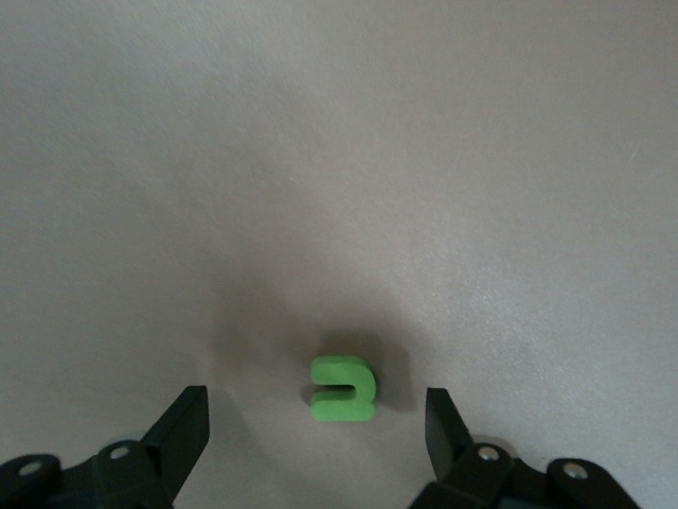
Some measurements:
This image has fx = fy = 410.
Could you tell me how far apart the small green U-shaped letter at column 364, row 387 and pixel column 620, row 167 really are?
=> Around 124 millimeters, point to point.
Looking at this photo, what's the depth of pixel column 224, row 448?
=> Roughly 156 millimeters from the viewpoint.
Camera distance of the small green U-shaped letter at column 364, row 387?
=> 149 millimeters from the camera.
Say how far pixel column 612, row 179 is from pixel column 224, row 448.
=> I get 177 millimeters.
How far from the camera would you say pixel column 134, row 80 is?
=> Approximately 138 millimeters.
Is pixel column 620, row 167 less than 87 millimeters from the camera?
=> No.
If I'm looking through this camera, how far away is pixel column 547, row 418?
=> 161 millimeters from the camera.
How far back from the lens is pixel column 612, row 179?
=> Roughly 150 millimeters from the viewpoint.
